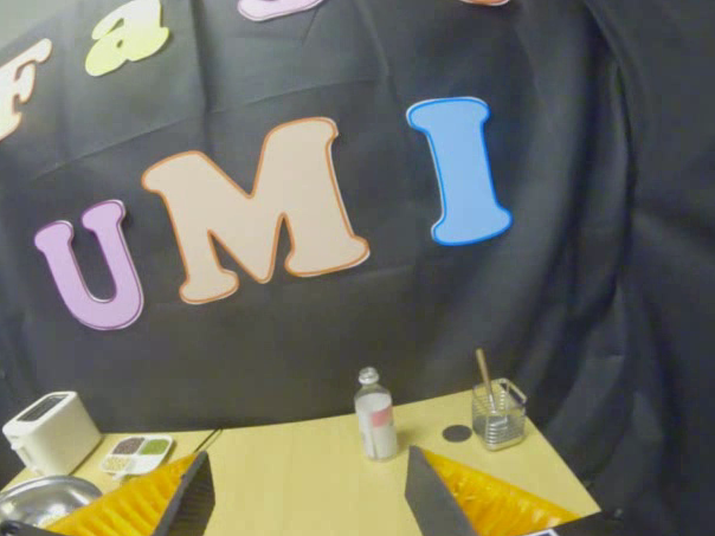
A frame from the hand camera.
A straight line from the pot at pixel (27, 504) to the point at (100, 70) would be 100.6 centimetres long.
Measured from the camera, the point at (63, 281) is 67.0 centimetres away.
The camera's distance to the pot at pixel (27, 504) comes out to 34.6 centimetres.
In camera coordinates, the point at (542, 315) has a depth of 76.5 centimetres.
The point at (263, 449) is at a depth of 67.1 centimetres.
In camera coordinates, the point at (296, 49) has a depth of 60.3 centimetres.
The point at (88, 475) lies at a distance from the point at (542, 315) of about 108.6 centimetres.
Measured from the camera, the point at (88, 475) is 55.8 centimetres away.
